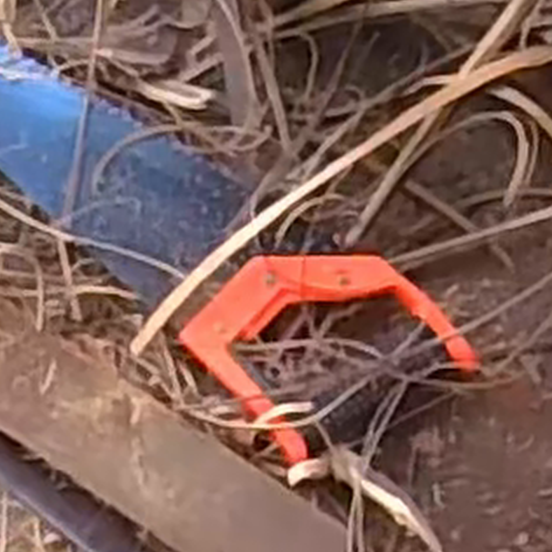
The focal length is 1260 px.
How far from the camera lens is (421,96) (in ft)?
2.379

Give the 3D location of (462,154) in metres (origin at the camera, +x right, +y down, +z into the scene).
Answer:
(0.113, -0.074, 0.767)

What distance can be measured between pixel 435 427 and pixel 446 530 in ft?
0.194

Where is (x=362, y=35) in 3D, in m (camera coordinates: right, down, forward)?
(0.051, -0.143, 0.751)

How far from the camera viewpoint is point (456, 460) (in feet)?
2.393

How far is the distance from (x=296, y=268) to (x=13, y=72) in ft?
0.644

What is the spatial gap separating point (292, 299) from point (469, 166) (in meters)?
0.148

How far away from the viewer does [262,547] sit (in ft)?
2.197

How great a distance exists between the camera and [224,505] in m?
0.674

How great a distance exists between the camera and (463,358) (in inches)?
27.90

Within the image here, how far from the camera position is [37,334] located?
0.696 metres

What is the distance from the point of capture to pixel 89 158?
2.311 ft

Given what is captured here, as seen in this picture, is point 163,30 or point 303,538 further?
point 163,30

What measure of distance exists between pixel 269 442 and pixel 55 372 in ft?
0.405

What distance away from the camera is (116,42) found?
753 mm

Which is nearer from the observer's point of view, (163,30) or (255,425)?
(255,425)

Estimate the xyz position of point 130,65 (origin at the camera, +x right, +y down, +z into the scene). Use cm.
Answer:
(-8.4, -12.1, 73.2)

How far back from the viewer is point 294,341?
2.319ft

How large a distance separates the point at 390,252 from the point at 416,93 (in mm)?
100

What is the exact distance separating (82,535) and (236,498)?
3.60 inches
